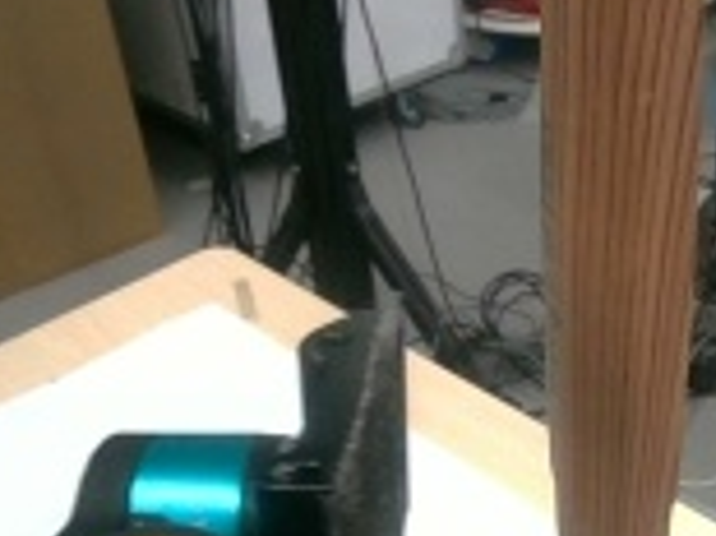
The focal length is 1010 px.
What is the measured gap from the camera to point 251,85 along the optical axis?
227.0 cm

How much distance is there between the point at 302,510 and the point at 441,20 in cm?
272.1

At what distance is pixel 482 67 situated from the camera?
9.812 ft

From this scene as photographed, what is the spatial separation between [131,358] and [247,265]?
16.1cm

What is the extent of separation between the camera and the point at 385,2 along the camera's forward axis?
2543mm

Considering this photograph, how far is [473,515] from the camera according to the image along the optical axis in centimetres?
56.2

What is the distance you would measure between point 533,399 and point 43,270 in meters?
1.11

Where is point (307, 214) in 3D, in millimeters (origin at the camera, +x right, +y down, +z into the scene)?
(-77, -83, 1659)

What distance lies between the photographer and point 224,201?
1.58m

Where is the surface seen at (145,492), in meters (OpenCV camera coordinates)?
(-0.016, 0.017, 0.079)

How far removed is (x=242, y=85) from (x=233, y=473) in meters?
2.24

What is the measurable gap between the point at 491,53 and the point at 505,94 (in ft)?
0.89

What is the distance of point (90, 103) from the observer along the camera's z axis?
2.12m

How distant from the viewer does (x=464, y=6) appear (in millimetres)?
2912

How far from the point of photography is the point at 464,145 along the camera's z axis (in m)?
2.54

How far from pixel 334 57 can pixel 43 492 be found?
1060 millimetres

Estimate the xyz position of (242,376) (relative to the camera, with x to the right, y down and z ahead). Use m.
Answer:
(-0.078, 0.076, 0.709)

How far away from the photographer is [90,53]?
6.835ft
